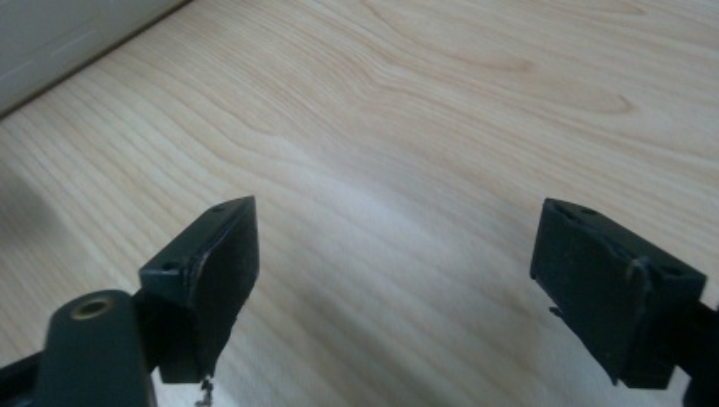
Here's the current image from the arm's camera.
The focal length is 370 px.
[request] is the pale bin wall at pixel (x=60, y=41) behind the spot at (x=392, y=316) depth-wise
[reply] Yes.
[request] Which of the two, the spot at (x=660, y=384) or the spot at (x=497, y=362), is further from the camera?
[reply] The spot at (x=497, y=362).
[request] Is it the spot at (x=379, y=146) or the spot at (x=109, y=350) that's closer to the camera?
[reply] The spot at (x=109, y=350).
[request] Find the distance between the spot at (x=163, y=167) and the camera. Use mm.
[reply] ~152 mm.
[request] From this vantage point, how far off is the spot at (x=545, y=70) in mm?
[reply] ~159 mm.
[request] Roughly how far is the pale bin wall at pixel (x=60, y=41) from the spot at (x=379, y=146) in the actual scene in mm?
[reply] ~166 mm.
